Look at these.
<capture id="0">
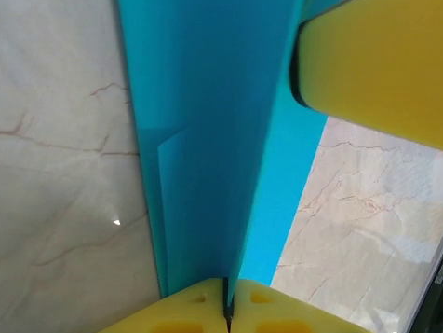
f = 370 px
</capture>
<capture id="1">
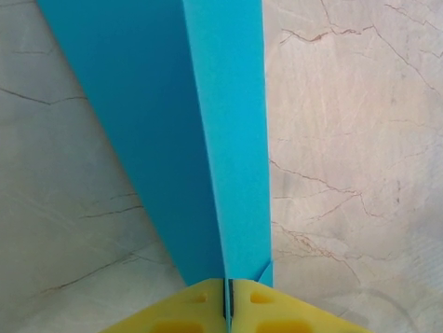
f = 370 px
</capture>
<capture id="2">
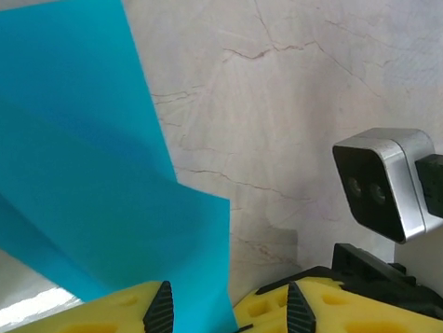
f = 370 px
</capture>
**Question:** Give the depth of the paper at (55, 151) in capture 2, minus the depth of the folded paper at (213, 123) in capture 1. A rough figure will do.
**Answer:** -2cm

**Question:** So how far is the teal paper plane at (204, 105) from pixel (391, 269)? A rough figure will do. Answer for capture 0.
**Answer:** Approximately 21cm

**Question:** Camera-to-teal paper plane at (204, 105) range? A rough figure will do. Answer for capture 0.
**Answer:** Approximately 8cm

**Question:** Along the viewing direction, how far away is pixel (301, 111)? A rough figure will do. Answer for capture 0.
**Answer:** Approximately 12cm

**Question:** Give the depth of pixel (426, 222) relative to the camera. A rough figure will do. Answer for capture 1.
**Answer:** Approximately 27cm

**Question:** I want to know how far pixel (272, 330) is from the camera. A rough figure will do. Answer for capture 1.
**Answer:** Approximately 7cm

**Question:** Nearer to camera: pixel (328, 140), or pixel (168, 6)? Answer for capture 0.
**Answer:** Pixel (168, 6)

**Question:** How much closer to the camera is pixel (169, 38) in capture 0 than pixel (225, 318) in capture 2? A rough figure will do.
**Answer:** 8cm

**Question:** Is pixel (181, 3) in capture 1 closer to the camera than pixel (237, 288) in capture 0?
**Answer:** Nope

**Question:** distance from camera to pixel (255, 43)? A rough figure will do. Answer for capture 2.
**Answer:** Approximately 16cm

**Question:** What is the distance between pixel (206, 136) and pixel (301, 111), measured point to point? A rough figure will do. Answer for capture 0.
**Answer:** Approximately 5cm

